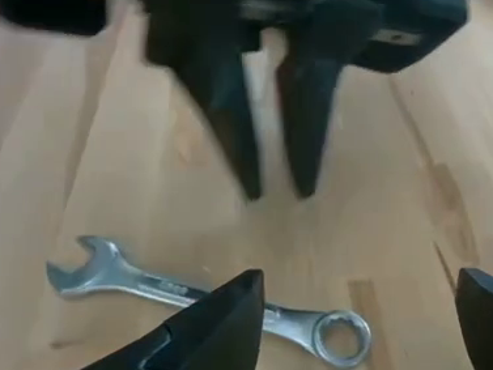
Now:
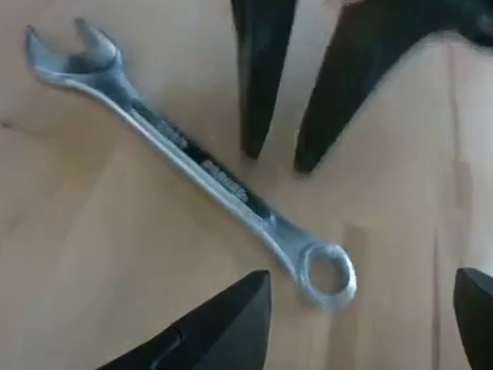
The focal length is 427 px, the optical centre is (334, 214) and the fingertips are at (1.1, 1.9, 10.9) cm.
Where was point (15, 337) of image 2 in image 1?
out of view
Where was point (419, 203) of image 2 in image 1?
[409, 227]
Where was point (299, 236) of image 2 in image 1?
[307, 315]
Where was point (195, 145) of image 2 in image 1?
[194, 286]
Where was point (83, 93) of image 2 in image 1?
[100, 292]
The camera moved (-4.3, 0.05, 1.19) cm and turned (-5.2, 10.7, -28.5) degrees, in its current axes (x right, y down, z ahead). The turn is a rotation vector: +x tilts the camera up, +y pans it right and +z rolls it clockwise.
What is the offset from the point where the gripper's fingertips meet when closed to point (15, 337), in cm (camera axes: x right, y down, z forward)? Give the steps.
Match in image 1: out of view, so can't triangulate
Depth by eye ≈ 10.9 cm
Right of the camera ≈ -8.3 cm
Down from the camera ≈ 3.2 cm
Offset = (right, down, depth) − fingertips = (-8.3, 3.2, 10.9) − (1.1, 1.9, 10.9) = (-9.4, 1.3, 0.0) cm
Would the fingertips close on that exact spot? no
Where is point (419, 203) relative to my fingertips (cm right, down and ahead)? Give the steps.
Match in image 1: (409, 227)
Lens distortion: small
With the camera's turn undone = (409, 227) rotated by (5.2, -10.7, 28.5) degrees = (326, 204)
Disparity in x = 326 − 419 = -93 px
Pixels from centre = 326 − 334 = -8 px
Depth = (focal length × move right − pixels from centre × move ahead) / disparity = (427 × (-4.3) − (-8) × 1.19) / (-93) = (-1836.1 − (-9.52)) / (-93) = -1826.58 / (-93) = 19.6 cm
Right of the camera = (x − centre x) × depth / focal length = (419 − 334) × 19.6 / 427 = 3.9 cm
Down from the camera = (y − centre y) × depth / focal length = (203 − 214) × 19.6 / 427 = -0.5 cm
Offset = (right, down, depth) − fingertips = (3.9, -0.5, 19.6) − (1.1, 1.9, 10.9) = (2.8, -2.4, 8.7) cm
Would the fingertips close on that exact spot? no
